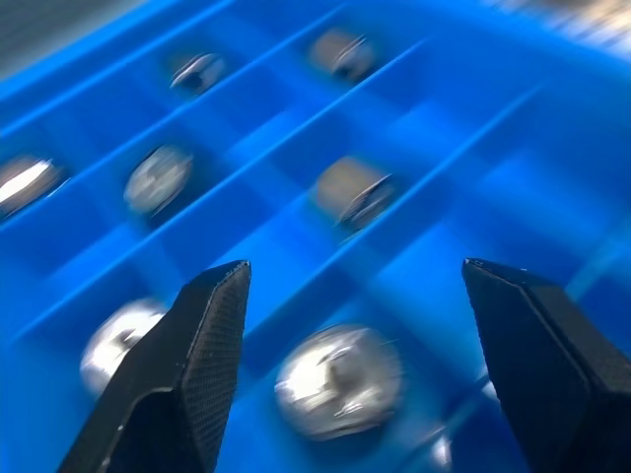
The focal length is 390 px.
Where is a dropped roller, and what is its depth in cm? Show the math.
Position in the image: (338, 379)
Endpoints: (278, 401), (401, 361)
Apparent size = sqrt((401 - 278)**2 + (401 - 361)**2) = 129 px
Actual size ~ 4.0 cm
Depth = focal length * actual size / apparent size = 390 * 4.0 / 129 = 12.1 cm
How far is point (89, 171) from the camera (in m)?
0.172
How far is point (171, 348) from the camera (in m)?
0.065
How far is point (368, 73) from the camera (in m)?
0.196
